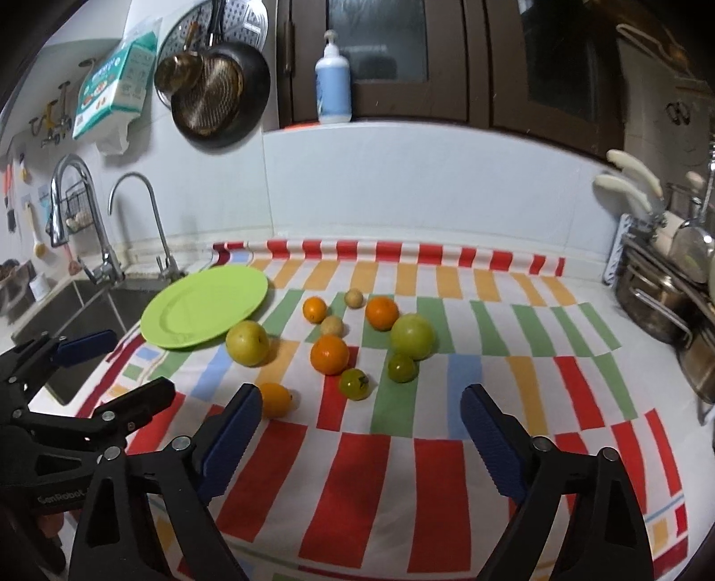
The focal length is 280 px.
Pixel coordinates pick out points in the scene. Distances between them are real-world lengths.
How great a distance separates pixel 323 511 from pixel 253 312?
0.848 ft

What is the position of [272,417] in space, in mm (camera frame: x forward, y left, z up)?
(229, 81, -100)

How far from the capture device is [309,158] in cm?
42.7

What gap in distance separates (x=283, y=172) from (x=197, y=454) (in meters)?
0.489

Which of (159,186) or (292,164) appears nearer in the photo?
(292,164)

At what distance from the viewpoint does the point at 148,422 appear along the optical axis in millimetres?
98

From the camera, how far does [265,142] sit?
41.3 centimetres

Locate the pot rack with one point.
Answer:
(662,304)

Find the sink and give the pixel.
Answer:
(85, 309)

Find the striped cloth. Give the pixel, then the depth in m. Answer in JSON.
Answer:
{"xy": [402, 483], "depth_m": 0.181}

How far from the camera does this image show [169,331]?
32.8 cm

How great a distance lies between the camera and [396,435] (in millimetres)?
219

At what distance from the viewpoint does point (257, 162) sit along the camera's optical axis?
1.434ft

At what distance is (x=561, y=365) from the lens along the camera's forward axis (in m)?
0.268

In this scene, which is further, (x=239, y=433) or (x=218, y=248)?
(x=218, y=248)

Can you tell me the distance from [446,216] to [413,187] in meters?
0.078

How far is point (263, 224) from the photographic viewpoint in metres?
0.509

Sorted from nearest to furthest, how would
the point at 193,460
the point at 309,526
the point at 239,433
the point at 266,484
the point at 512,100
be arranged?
the point at 193,460, the point at 239,433, the point at 309,526, the point at 266,484, the point at 512,100

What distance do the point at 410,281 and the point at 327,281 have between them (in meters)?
0.132

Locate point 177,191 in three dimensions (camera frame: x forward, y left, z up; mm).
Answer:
(481, 417, 263)
